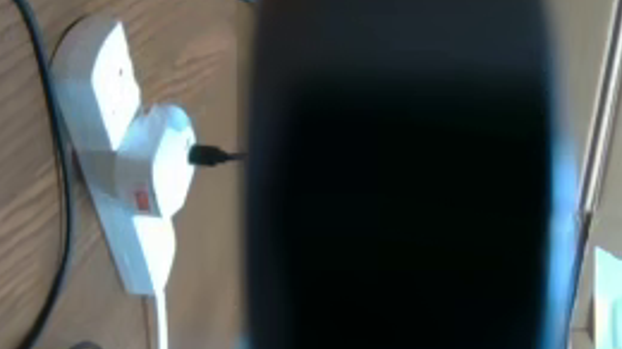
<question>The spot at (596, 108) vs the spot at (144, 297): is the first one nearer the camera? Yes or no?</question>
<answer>no</answer>
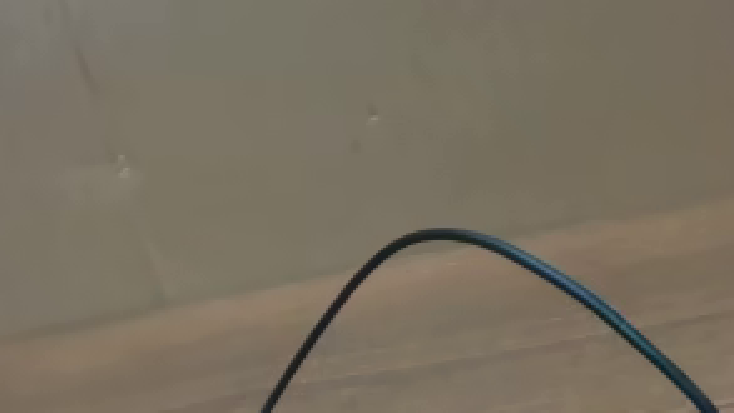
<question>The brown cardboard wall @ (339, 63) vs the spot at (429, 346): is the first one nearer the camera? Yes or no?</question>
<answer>no</answer>
